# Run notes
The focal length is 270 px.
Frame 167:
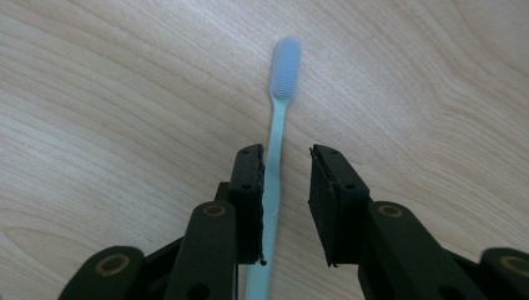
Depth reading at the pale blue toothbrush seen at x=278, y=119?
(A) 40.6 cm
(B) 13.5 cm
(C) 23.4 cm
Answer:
(B)
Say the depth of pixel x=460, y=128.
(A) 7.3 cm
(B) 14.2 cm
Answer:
(B)
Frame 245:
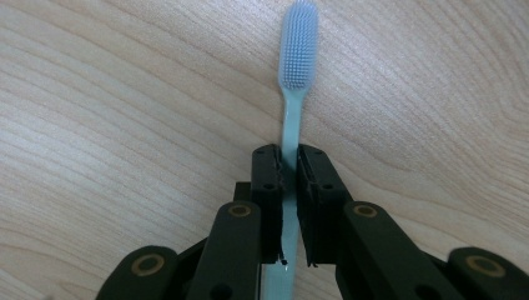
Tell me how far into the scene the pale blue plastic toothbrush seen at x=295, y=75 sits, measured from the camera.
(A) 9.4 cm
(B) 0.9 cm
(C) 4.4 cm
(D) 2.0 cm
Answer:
(A)
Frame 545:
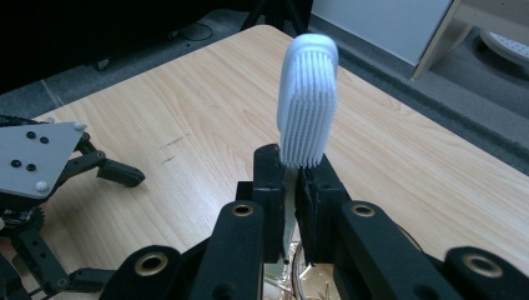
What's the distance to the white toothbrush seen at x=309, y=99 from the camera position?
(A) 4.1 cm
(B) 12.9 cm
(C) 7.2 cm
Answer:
(C)
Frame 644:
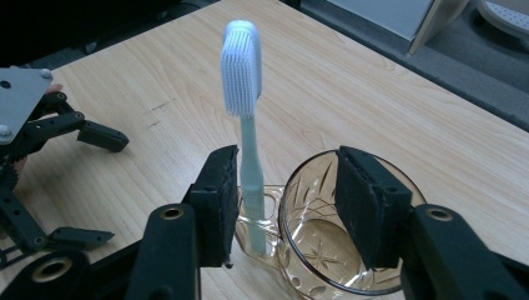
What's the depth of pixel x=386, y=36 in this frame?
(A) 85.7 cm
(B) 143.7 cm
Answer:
(B)
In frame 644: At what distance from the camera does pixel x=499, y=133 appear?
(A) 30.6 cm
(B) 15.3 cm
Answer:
(A)
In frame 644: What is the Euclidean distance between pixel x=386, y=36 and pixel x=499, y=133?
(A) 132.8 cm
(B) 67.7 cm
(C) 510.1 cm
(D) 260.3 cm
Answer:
(A)
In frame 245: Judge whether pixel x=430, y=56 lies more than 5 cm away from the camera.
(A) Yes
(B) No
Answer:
(A)
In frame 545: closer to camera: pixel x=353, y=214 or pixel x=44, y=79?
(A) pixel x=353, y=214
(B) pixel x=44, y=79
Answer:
(A)
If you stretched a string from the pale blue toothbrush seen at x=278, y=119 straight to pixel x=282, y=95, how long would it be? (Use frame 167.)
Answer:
1.2 cm.
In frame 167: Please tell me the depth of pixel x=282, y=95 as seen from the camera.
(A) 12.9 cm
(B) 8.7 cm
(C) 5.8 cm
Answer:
(A)
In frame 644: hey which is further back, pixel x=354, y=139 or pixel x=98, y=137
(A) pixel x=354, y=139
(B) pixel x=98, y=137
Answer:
(A)
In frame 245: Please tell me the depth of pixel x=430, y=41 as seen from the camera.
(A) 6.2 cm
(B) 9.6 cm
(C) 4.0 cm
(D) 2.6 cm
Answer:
(B)
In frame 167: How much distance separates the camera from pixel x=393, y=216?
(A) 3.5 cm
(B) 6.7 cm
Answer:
(B)
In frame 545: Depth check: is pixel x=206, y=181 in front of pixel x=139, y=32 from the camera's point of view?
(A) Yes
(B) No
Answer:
(A)
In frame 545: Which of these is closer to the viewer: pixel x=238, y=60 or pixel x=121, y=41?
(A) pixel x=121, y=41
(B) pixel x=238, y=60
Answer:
(B)
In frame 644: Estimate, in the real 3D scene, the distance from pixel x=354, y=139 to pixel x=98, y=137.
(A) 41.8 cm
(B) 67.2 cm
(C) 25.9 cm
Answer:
(C)
